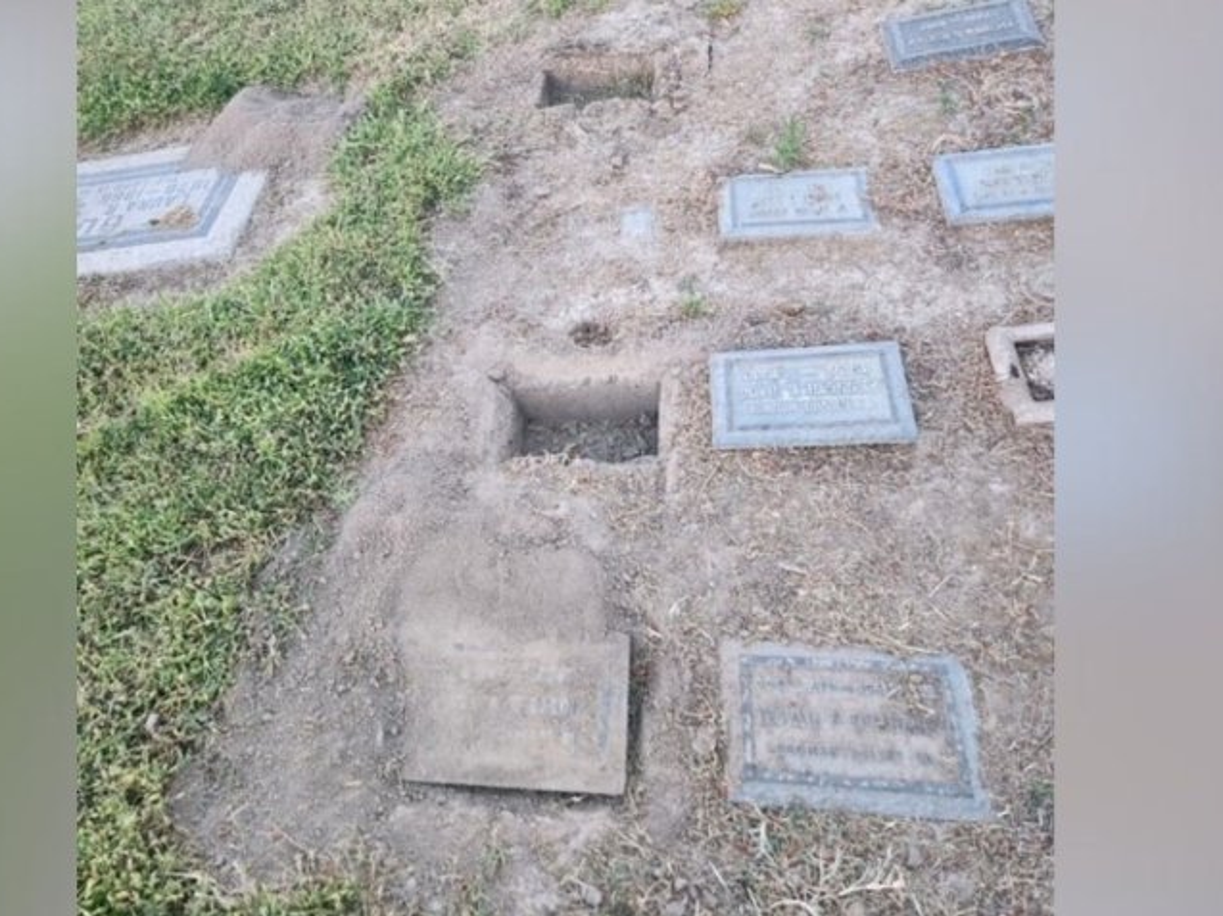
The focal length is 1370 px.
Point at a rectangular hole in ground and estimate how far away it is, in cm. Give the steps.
Location: (588, 421)
Edge pixels: (517, 421), (657, 421)
Span in pixels = 657 - 517 = 140 px
True span ≈ 35.1 cm
Depth = focal length * true span / span in pixels = 1370 * 35.1 / 140 = 343.5 cm
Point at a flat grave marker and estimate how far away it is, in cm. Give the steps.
Location: (851, 732)
Edge pixels: (722, 701), (978, 757)
Span in pixels = sqrt((978 - 722)^2 + (757 - 701)^2) = 262 px
True span ≈ 52.6 cm
Depth = focal length * true span / span in pixels = 1370 * 52.6 / 262 = 275.0 cm
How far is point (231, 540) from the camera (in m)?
3.21
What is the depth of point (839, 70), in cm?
379.3
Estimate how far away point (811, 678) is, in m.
2.83
